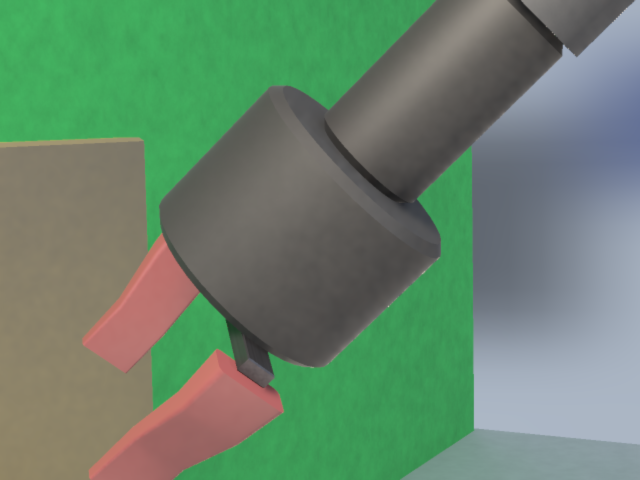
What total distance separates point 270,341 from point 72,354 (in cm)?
89.1

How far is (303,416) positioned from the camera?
398.2 cm

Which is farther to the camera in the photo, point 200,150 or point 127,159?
point 200,150

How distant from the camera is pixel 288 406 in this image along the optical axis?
3891mm

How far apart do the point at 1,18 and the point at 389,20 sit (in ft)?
6.678

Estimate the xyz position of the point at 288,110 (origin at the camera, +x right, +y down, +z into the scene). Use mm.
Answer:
(-10, -42, 423)

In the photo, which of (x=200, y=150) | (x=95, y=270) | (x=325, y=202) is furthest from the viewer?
(x=200, y=150)

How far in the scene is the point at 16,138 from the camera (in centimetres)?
274.9

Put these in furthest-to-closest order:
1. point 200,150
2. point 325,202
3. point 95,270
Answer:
point 200,150
point 95,270
point 325,202

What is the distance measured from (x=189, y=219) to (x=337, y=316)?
5.9 centimetres

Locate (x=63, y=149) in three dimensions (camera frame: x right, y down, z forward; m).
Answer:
(-0.250, -0.088, 1.263)

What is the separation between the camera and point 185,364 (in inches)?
132.66

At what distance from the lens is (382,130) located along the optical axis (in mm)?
424

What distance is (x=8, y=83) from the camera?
2.722 meters

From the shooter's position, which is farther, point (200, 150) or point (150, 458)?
point (200, 150)

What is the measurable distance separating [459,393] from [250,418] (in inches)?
191.47

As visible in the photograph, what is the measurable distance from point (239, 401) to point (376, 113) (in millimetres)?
104

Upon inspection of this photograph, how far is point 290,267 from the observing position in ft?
1.366

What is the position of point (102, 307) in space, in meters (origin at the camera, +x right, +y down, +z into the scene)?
(-0.222, 0.069, 1.325)

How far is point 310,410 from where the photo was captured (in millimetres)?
4024

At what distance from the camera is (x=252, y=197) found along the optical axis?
41.7 cm

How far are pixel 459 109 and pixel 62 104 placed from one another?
2.555m
